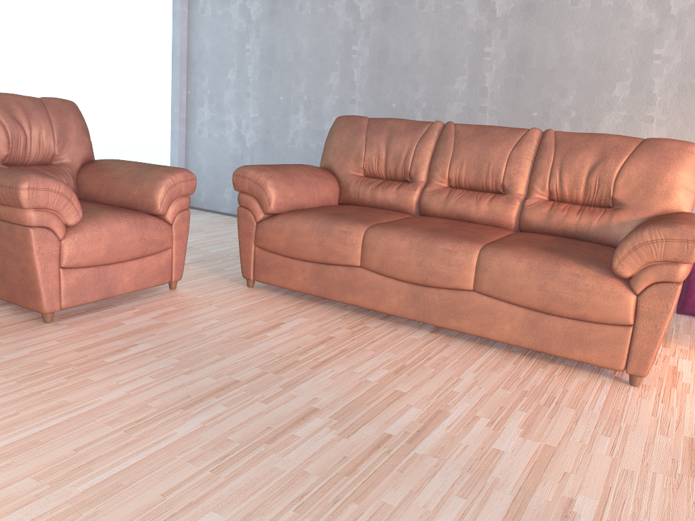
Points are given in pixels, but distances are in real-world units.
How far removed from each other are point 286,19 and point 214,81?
908mm

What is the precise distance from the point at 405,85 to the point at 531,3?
1.01 metres

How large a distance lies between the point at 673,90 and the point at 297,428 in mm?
3151

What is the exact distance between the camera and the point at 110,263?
2703 millimetres

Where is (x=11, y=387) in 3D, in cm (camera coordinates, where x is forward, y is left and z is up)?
(194, 108, -41)

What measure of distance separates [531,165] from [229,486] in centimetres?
230

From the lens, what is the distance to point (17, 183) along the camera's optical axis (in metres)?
2.28

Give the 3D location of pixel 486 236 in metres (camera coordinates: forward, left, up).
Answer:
(2.79, -0.65, 0.11)

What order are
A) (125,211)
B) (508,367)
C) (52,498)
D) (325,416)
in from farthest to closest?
1. (125,211)
2. (508,367)
3. (325,416)
4. (52,498)

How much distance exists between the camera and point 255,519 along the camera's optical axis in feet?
4.58

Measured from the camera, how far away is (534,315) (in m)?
2.48

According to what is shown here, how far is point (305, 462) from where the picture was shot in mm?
1645

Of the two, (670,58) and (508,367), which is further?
(670,58)

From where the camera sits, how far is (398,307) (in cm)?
279

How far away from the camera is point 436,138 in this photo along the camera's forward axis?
11.2 feet

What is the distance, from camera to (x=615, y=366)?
2.35 m

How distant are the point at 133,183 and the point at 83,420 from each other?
1495 mm

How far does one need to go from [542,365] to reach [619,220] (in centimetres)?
87

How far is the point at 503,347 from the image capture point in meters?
2.66

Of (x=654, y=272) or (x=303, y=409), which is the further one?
(x=654, y=272)

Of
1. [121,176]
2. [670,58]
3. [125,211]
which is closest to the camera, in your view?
[125,211]

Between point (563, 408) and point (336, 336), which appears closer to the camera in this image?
point (563, 408)

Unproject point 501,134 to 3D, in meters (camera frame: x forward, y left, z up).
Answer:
(3.22, -0.82, 0.67)
